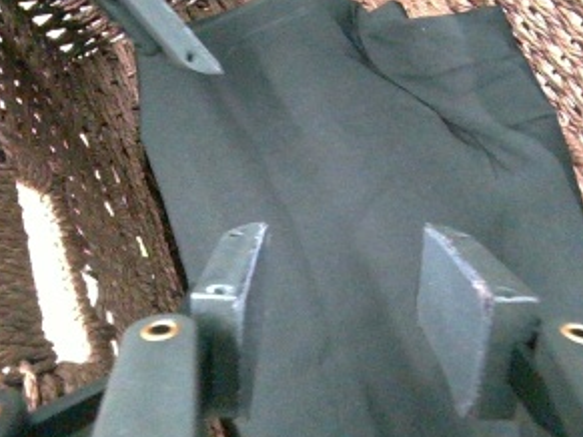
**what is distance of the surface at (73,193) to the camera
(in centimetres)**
20.9 centimetres

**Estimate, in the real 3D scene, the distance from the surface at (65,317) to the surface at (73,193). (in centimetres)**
7.3 centimetres

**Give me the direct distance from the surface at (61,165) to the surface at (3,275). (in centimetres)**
9.3 centimetres

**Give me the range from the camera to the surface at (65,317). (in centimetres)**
15.8 centimetres

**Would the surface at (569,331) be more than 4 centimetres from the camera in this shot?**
Yes

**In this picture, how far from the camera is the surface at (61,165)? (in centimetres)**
21.1 centimetres

